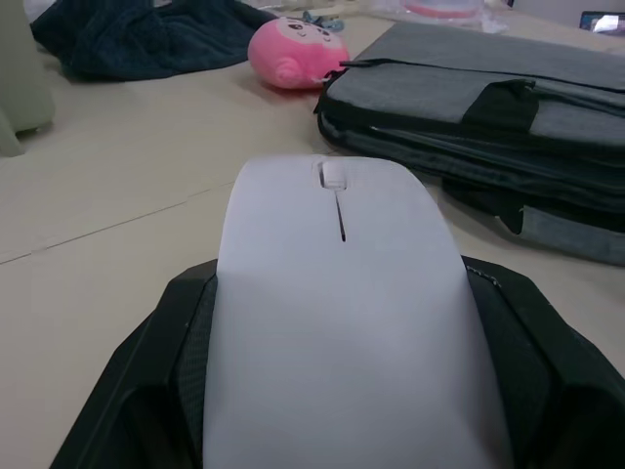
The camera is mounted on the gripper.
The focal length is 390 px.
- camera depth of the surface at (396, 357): 7.4 cm
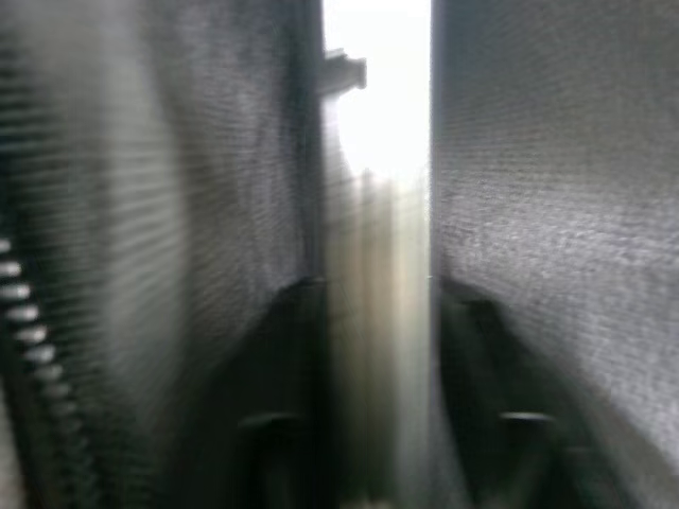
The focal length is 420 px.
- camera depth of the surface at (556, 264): 8.3 cm
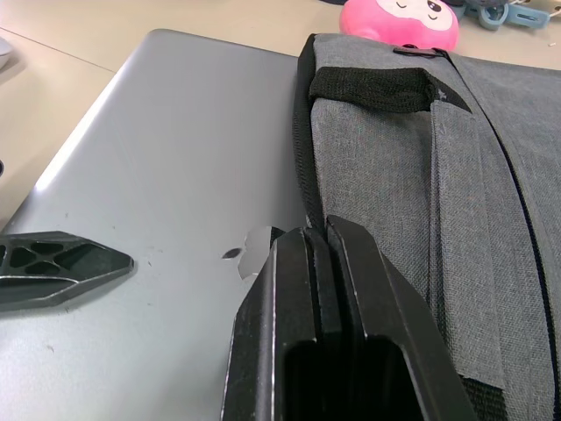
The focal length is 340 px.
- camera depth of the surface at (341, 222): 8.4 cm
